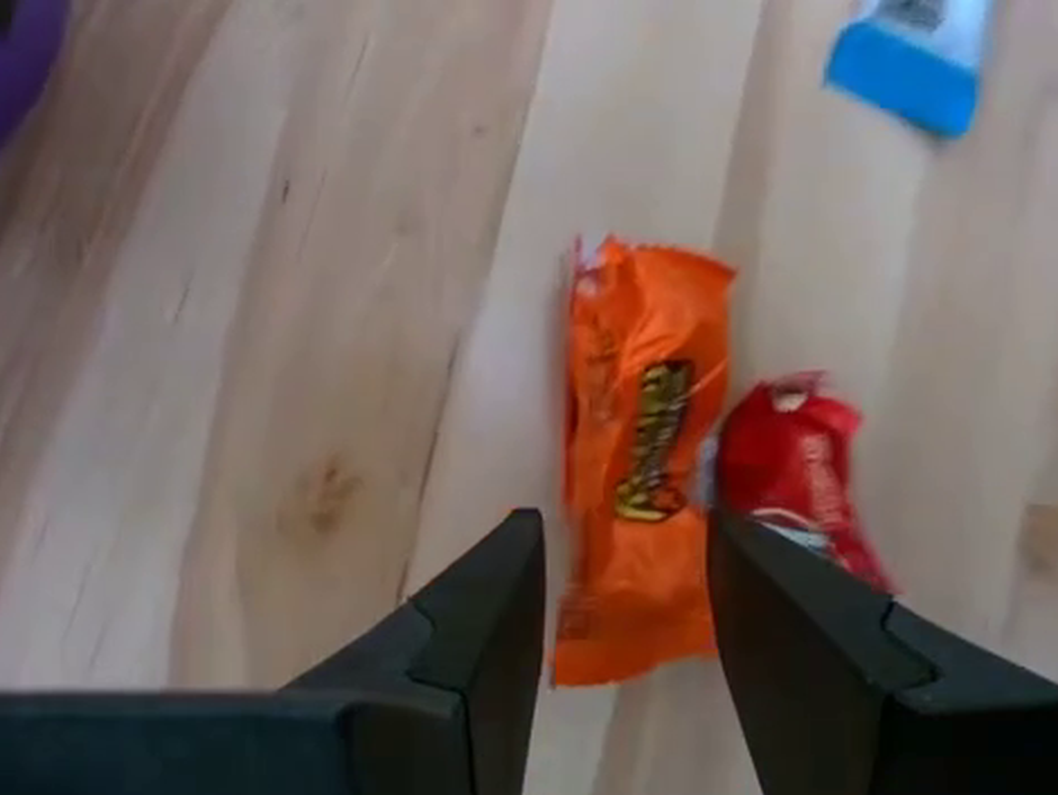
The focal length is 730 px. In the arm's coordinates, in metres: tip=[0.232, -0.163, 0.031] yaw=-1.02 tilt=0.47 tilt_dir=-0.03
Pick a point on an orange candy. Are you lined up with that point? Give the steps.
Orange candy: pixel (642, 496)
Where the gripper would land: (597, 527)
Offset right in the image ≈ 0.008 m
Offset up in the image ≈ 0.006 m
Image right, in the arm's axes = (cos(yaw), sin(yaw)) = (cos(-1.02), sin(-1.02)) = (0.523, -0.852)
Image up, in the arm's axes = (-sin(yaw), cos(yaw)) = (0.852, 0.523)
Move = offset right · image right + offset up · image up = 0.008 · (0.523, -0.852) + 0.006 · (0.852, 0.523) = (0.009, -0.004) m
Target = tip + move = (0.232, -0.163) + (0.009, -0.004) = (0.241, -0.167) m
Distance to move = √(0.009² + (-0.004)²) = 0.010 m
Lined up (within 0.02 m)? 0.010 < 0.02, so yes
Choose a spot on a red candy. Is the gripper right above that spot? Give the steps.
Red candy: pixel (793, 462)
Where the gripper would land: (597, 527)
Offset right in the image ≈ 0.037 m
Offset up in the image ≈ 0.011 m
Image right, in the arm's axes = (cos(yaw), sin(yaw)) = (cos(-1.02), sin(-1.02)) = (0.523, -0.852)
Image up, in the arm's axes = (-sin(yaw), cos(yaw)) = (0.852, 0.523)
Move = offset right · image right + offset up · image up = 0.037 · (0.523, -0.852) + 0.011 · (0.852, 0.523) = (0.029, -0.026) m
Target = tip + move = (0.232, -0.163) + (0.029, -0.026) = (0.261, -0.189) m
Distance to move = √(0.029² + (-0.026)²) = 0.039 m
Lined up (within 0.02 m)? 0.039 ≥ 0.02, so no
